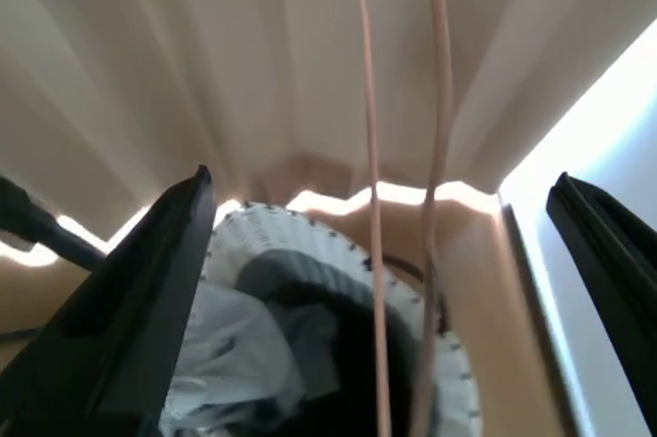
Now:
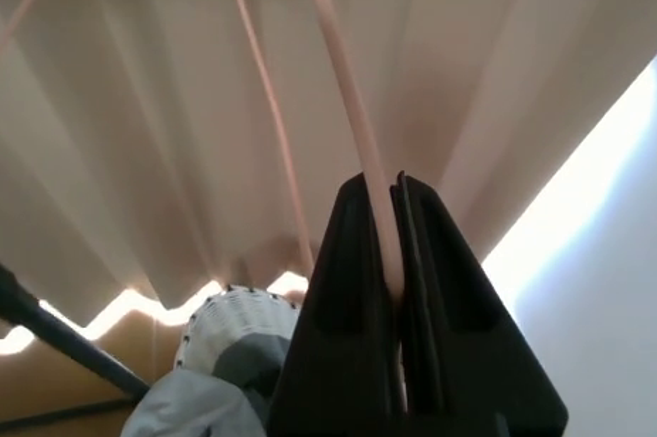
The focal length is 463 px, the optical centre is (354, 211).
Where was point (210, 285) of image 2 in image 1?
[229, 202]
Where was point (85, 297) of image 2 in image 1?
[105, 211]
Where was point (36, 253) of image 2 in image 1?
[52, 168]
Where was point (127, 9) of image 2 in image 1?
out of view
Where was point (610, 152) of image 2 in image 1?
out of view
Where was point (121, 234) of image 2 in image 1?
[135, 150]
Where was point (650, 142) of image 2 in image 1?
out of view
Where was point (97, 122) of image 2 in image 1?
[99, 28]
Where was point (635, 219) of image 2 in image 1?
out of view
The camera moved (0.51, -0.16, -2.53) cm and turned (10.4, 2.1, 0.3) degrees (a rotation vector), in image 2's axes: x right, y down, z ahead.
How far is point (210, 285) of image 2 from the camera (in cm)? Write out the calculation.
Same point in image 1: (229, 202)
Lens distortion: small
With the camera's turn undone = (229, 202) rotated by (-10.4, -2.1, -0.3) degrees = (209, 288)
Parallax in y = 288 - 285 = 3 px, too small to triangulate
Depth by eye ≈ 106.2 cm
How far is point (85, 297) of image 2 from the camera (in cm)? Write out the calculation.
Same point in image 1: (105, 211)
Lens distortion: small
With the camera's turn undone = (105, 211) rotated by (-10.4, -2.1, -0.3) degrees = (78, 298)
Parallax in x = 78 - 85 = -7 px, too small to triangulate
Depth by eye ≈ 95.4 cm
